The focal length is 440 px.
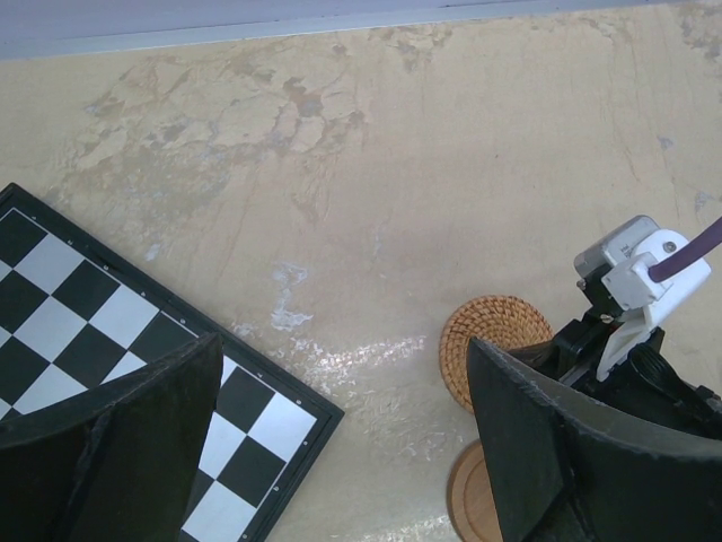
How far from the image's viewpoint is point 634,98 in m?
0.473

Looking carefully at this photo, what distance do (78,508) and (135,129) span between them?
1.292ft

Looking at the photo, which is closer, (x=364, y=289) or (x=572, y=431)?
(x=572, y=431)

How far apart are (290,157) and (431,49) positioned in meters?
0.196

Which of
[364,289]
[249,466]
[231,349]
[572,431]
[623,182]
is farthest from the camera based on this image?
[623,182]

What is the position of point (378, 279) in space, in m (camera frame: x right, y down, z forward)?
(0.009, 0.004, 0.380)

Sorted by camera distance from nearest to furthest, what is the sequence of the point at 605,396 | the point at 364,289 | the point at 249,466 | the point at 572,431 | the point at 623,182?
the point at 572,431 < the point at 605,396 < the point at 249,466 < the point at 364,289 < the point at 623,182

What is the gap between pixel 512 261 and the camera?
40.0 centimetres

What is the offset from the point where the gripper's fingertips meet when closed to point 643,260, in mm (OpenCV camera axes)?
(133, -31, 49)

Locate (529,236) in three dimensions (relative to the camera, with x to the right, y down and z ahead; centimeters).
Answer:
(15.1, -3.5, 41.0)

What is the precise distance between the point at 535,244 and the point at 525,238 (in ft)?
0.035

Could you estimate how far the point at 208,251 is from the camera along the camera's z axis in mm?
368

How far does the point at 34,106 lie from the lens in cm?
38.4

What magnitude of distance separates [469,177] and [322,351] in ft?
0.702

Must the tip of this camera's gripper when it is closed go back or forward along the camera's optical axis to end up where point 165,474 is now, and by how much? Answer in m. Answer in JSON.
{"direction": "back", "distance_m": 0.044}

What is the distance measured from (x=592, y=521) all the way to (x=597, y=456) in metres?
0.011

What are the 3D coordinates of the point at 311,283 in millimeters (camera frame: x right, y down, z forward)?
(-47, 8, 371)

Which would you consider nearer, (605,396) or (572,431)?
(572,431)

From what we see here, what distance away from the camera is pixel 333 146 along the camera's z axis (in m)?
0.410

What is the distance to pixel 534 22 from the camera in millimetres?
485

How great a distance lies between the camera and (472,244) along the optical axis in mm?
400

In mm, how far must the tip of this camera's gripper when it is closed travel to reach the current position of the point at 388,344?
221

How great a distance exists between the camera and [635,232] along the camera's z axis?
21.2 centimetres

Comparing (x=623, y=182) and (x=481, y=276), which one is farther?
(x=623, y=182)

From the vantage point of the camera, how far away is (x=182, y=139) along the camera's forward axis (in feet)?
1.289

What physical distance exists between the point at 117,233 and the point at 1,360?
0.397 ft

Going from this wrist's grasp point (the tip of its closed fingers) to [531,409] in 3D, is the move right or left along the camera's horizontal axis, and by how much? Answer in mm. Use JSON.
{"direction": "right", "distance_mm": 43}
